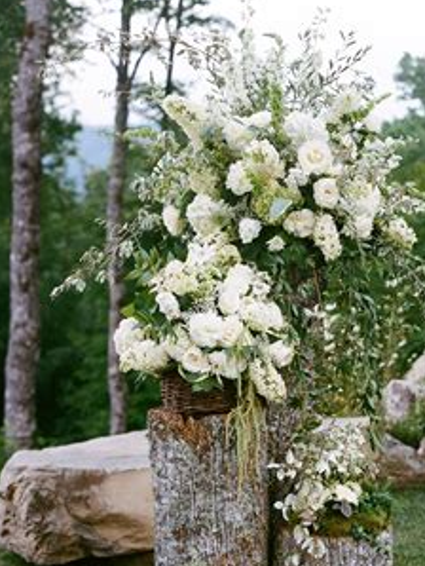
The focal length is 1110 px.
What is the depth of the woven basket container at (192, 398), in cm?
414.5
